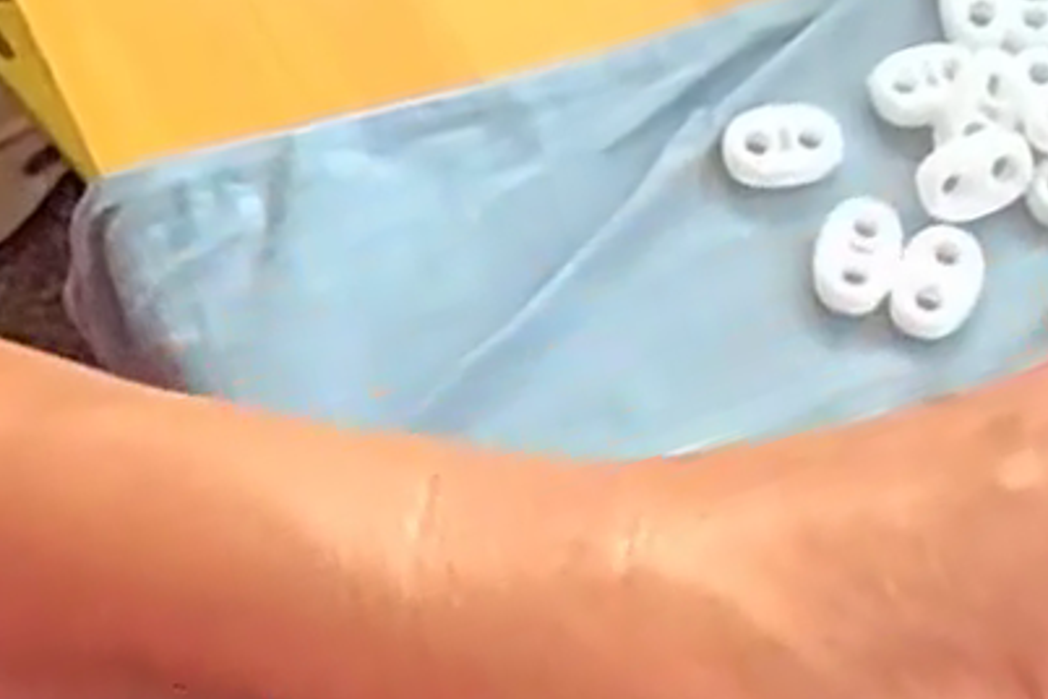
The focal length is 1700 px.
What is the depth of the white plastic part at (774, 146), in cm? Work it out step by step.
Opposite edges: (719, 145), (845, 145)
Physical size ≈ 2.4 cm
Apparent size = 845 - 719 = 126 px
Depth = focal length * physical size / apparent size = 1700 * 2.4 / 126 = 32.4 cm
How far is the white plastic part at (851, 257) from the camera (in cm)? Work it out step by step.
Opposite edges: (857, 197), (857, 317)
Physical size ≈ 2.2 cm
Apparent size = 317 - 197 = 120 px
Depth = focal length * physical size / apparent size = 1700 * 2.2 / 120 = 31.2 cm
